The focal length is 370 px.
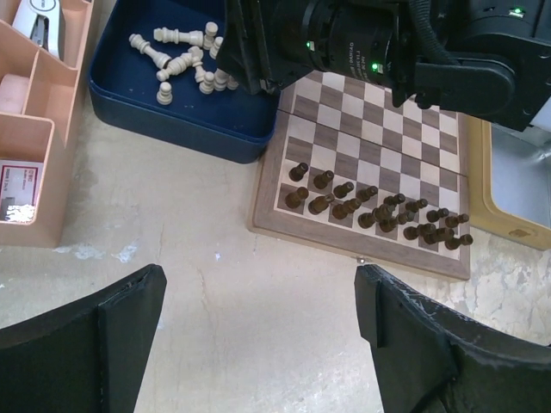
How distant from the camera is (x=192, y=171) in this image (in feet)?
1.325

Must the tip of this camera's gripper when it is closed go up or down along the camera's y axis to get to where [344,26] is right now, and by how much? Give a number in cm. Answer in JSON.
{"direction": "up", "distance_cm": 14.8}

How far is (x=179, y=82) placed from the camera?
428 mm

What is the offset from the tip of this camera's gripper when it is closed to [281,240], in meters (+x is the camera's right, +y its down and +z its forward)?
(0.011, 0.012, 0.267)

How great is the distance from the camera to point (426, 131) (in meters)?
0.505

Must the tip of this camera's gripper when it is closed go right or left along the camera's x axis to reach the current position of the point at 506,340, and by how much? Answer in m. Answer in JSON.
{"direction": "right", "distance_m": 0.053}

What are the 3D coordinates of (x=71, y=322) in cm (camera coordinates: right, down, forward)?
(-4.7, 2.7, 8.5)

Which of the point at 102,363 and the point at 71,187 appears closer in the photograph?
the point at 102,363

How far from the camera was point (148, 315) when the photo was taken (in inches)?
5.05

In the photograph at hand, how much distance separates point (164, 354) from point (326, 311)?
6.85 inches

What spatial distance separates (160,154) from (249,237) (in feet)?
0.425

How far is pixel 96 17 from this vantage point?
15.58 inches

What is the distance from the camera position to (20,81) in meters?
0.323

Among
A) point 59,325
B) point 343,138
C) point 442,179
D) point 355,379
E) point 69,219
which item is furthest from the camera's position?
point 442,179

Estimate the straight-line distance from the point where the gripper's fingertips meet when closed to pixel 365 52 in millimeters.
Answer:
172

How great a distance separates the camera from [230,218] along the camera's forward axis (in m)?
0.403

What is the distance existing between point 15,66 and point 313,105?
30.3cm

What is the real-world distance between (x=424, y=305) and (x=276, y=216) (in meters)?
0.299

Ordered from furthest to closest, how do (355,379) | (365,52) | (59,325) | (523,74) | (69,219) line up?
1. (355,379)
2. (69,219)
3. (365,52)
4. (523,74)
5. (59,325)

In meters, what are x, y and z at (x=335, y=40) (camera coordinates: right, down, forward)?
(0.042, -0.115, 0.257)

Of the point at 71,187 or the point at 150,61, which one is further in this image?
the point at 150,61

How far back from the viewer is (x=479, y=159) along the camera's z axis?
0.500 m

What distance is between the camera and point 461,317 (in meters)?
0.091

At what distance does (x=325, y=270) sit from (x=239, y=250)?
0.337ft

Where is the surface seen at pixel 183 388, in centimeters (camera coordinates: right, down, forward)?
(-8.5, 16.9, 34.1)

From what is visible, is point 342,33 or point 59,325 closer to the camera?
point 59,325

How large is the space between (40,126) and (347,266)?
33.1 centimetres
